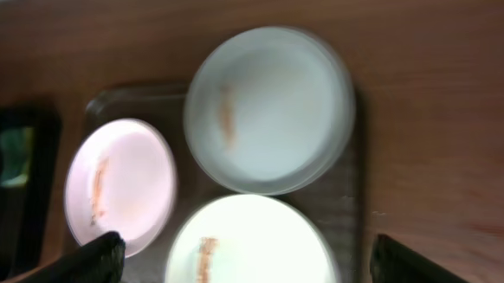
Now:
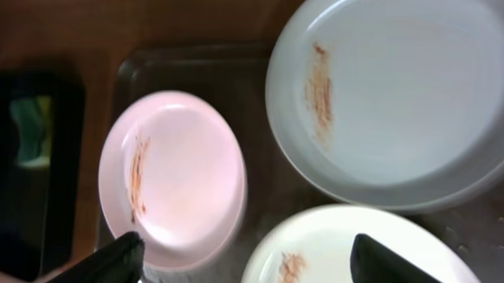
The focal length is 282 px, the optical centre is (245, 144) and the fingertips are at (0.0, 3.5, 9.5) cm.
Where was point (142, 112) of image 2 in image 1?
[104, 136]
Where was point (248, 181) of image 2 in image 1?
[178, 184]
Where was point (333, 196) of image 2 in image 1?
[234, 189]
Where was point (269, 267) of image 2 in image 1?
[190, 248]
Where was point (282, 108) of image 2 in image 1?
[198, 129]
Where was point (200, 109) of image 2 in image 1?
[147, 132]
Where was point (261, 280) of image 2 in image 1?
[183, 259]
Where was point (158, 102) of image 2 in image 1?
[117, 128]
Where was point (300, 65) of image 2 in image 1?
[211, 98]
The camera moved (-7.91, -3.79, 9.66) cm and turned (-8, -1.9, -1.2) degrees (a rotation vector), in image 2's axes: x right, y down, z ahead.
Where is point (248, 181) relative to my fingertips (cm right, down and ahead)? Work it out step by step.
In image 1: (178, 184)
Lens distortion: small
Without the rotation = (178, 184) rotated by (8, 1.9, 1.2) degrees = (188, 143)
Disparity in x = 188 - 248 = -60 px
Pixels from centre = 188 - 245 = -57 px
Depth = (focal length × move right - pixels from centre × move ahead) / disparity = (282 × (-7.91) - (-57) × 9.66) / (-60) = (-2230.62 - (-550.62)) / (-60) = -1680 / (-60) = 28.0 cm
Right of the camera = (x - centre x) × depth / focal length = (248 - 245) × 28.0 / 282 = 0.3 cm
Down from the camera = (y - centre y) × depth / focal length = (181 - 144) × 28.0 / 282 = 3.7 cm
From the fingertips = (right, down, depth) - fingertips = (0.3, 3.7, 28.0) - (0.0, 3.5, 9.5) = (0.3, 0.2, 18.5) cm
Between the fingers? no
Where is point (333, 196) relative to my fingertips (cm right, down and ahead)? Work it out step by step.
In image 1: (234, 189)
Lens distortion: small
Without the rotation = (234, 189) rotated by (8, 1.9, 1.2) degrees = (243, 149)
Disparity in x = 243 - 333 = -90 px
Pixels from centre = 243 - 245 = -2 px
Depth = (focal length × move right - pixels from centre × move ahead) / disparity = (282 × (-7.91) - (-2) × 9.66) / (-90) = (-2230.62 - (-19.32)) / (-90) = -2211.3 / (-90) = 24.6 cm
Right of the camera = (x - centre x) × depth / focal length = (333 - 245) × 24.6 / 282 = 7.7 cm
Down from the camera = (y - centre y) × depth / focal length = (196 - 144) × 24.6 / 282 = 4.5 cm
From the fingertips = (right, down, depth) - fingertips = (7.7, 4.5, 24.6) - (0.0, 3.5, 9.5) = (7.7, 1.0, 15.1) cm
Between the fingers? no
